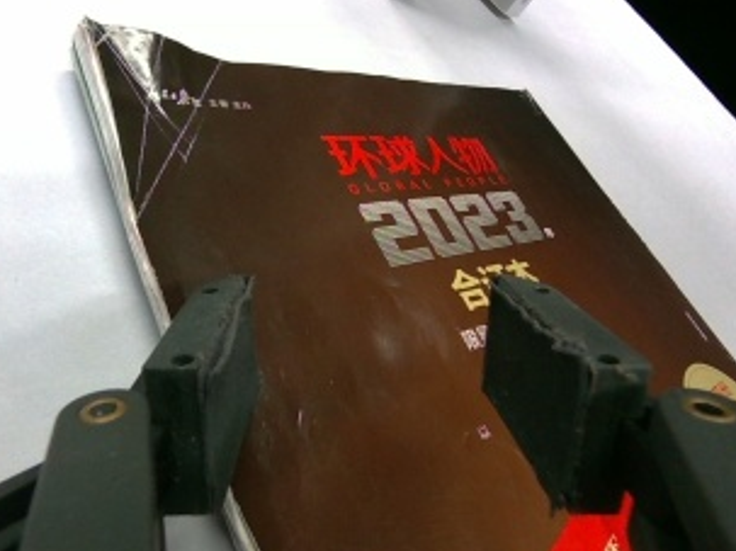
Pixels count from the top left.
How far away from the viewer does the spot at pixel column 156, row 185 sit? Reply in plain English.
By my estimate, the spot at pixel column 156, row 185 is 4.7 inches from the camera.
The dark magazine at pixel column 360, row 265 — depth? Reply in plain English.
The dark magazine at pixel column 360, row 265 is at a depth of 5.7 inches.
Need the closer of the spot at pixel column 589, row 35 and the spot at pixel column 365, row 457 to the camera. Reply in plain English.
Between the spot at pixel column 589, row 35 and the spot at pixel column 365, row 457, the one more in the foreground is the spot at pixel column 365, row 457.
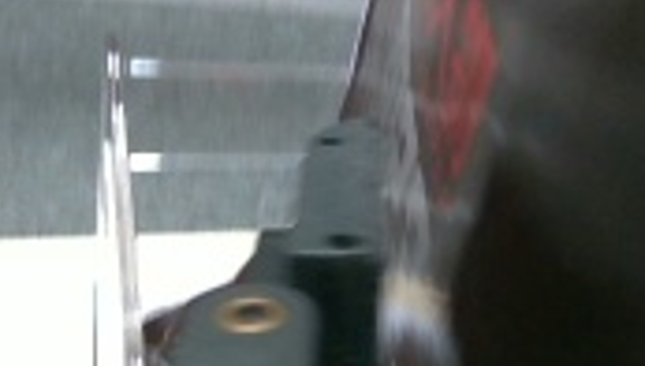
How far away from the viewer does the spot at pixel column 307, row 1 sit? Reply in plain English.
By my estimate, the spot at pixel column 307, row 1 is 65.6 inches from the camera.
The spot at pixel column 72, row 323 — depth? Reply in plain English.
The spot at pixel column 72, row 323 is at a depth of 12.8 inches.
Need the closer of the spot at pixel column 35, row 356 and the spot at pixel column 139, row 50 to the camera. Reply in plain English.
Between the spot at pixel column 35, row 356 and the spot at pixel column 139, row 50, the one more in the foreground is the spot at pixel column 35, row 356.
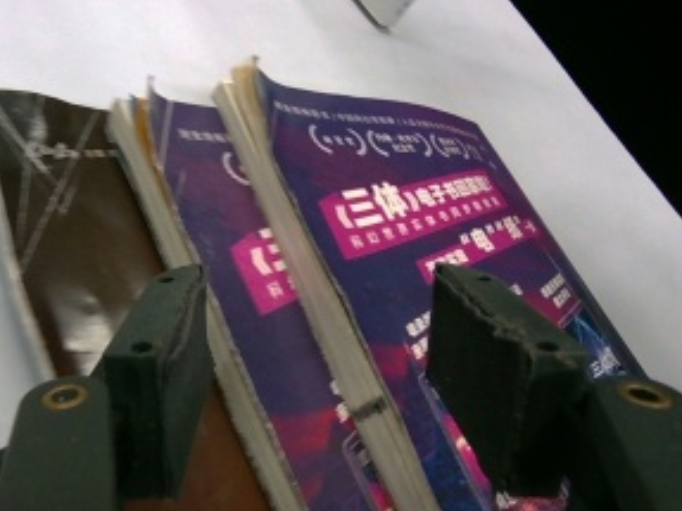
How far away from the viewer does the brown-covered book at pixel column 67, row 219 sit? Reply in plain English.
By my estimate, the brown-covered book at pixel column 67, row 219 is 5.5 inches from the camera.
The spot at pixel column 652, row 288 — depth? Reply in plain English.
The spot at pixel column 652, row 288 is at a depth of 14.6 inches.
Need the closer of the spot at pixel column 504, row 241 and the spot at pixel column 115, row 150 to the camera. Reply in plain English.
Between the spot at pixel column 504, row 241 and the spot at pixel column 115, row 150, the one more in the foreground is the spot at pixel column 115, row 150.
